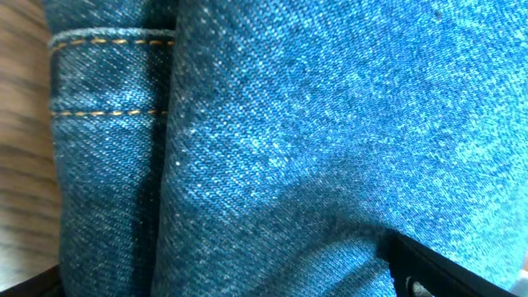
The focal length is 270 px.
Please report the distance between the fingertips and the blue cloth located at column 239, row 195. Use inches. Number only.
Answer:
1.3
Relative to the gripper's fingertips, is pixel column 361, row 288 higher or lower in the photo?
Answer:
lower
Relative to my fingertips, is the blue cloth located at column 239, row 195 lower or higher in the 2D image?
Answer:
higher
